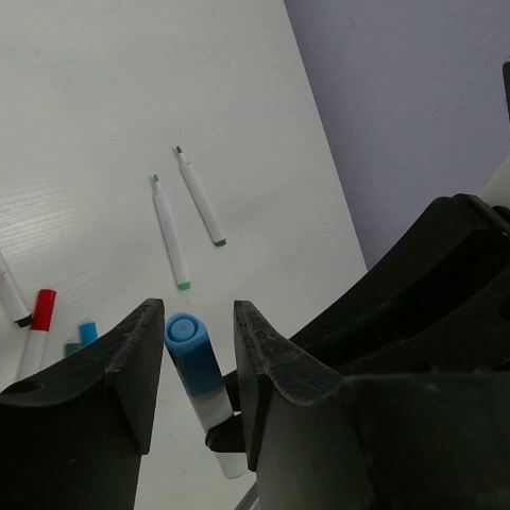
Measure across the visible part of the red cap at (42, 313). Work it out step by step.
Real size ≈ 2.9 cm
Edges: (39, 329), (47, 289)
Size in the image = √((47 − 39)² + (329 − 289)²) = 41 px
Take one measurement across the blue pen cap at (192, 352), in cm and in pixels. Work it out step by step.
Real size ≈ 1.2 cm
Edges: (173, 361), (211, 345)
Size in the image = √((211 − 173)² + (361 − 345)²) = 41 px
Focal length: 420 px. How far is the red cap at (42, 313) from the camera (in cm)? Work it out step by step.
Depth = focal length × real size / size in the image = 420 × 2.9 / 41 = 29.7 cm
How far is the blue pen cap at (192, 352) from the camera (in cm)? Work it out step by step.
Depth = focal length × real size / size in the image = 420 × 1.2 / 41 = 12.3 cm
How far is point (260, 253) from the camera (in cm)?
49.7
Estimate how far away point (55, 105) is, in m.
0.332
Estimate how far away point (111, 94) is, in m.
0.373
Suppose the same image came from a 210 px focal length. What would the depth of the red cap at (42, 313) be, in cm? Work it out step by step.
Depth = focal length × real size / size in the image = 210 × 2.9 / 41 = 14.9 cm
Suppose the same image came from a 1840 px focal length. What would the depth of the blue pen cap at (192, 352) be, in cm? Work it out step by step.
Depth = focal length × real size / size in the image = 1840 × 1.2 / 41 = 53.9 cm
